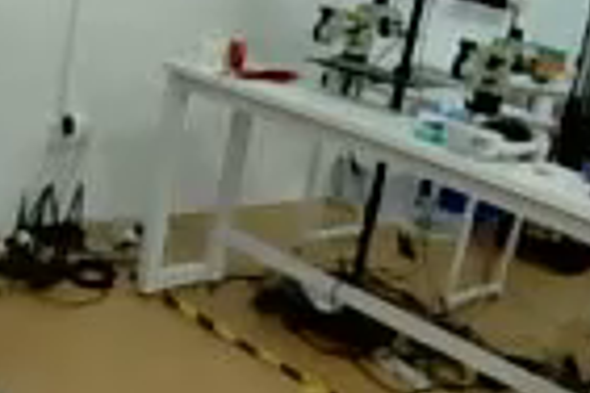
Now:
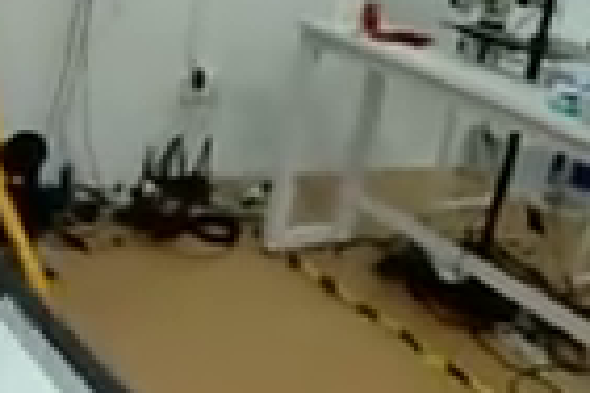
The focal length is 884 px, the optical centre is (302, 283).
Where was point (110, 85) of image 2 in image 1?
out of view
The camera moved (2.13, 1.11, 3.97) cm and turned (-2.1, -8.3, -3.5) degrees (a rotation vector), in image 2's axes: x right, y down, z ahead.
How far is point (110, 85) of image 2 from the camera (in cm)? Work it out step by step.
Match in image 1: out of view, so can't triangulate
Estimated depth ≈ 279.1 cm
